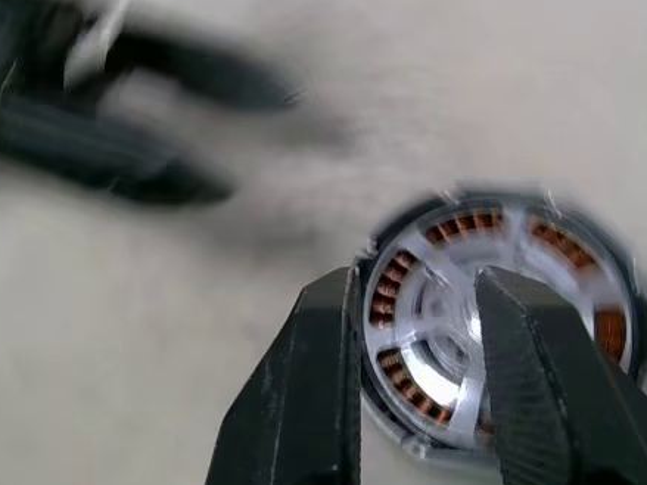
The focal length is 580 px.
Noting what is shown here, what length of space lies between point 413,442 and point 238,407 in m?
0.092

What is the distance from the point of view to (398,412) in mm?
151

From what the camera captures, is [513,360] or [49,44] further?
[49,44]

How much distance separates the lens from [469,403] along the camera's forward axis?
15.0cm

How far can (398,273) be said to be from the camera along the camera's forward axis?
0.170 m

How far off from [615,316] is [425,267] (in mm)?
53

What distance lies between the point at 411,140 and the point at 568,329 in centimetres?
17.1

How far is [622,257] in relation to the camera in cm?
15.8

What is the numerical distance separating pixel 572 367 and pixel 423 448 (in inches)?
3.47

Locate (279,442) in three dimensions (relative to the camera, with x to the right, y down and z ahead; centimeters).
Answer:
(-0.5, 2.1, 6.2)

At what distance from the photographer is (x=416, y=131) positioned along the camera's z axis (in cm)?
23.7

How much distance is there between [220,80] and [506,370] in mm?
152

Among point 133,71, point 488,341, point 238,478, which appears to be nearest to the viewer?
point 238,478

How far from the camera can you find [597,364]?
67 mm

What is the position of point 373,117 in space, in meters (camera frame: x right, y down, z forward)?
(0.022, -0.053, 0.245)

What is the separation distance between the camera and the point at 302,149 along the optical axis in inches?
9.50

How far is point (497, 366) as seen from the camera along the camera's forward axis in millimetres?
86

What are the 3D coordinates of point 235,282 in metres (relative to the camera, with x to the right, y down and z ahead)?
(-0.032, 0.015, 0.216)

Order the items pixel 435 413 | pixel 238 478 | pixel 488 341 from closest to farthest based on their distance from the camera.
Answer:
1. pixel 238 478
2. pixel 488 341
3. pixel 435 413

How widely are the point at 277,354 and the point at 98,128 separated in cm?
11.8

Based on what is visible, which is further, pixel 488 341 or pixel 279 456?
pixel 488 341

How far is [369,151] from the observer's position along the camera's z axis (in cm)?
23.6

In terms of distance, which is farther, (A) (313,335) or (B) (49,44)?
(B) (49,44)
